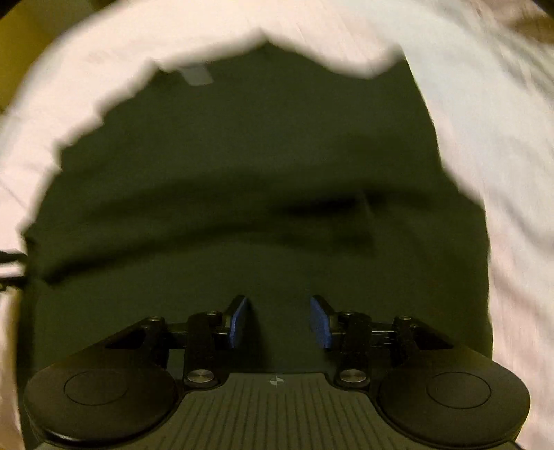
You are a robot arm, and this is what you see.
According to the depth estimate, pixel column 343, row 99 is 19.1 centimetres from the camera.
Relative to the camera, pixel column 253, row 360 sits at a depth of 12.5 centimetres.
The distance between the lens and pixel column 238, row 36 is 26.5 centimetres.
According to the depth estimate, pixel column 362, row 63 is 21.5 centimetres from the camera.
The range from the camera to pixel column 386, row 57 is 21.6 centimetres.
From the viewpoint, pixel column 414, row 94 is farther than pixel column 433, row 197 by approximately 3.7 centimetres.
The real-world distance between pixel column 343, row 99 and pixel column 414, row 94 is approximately 7.7 centimetres.
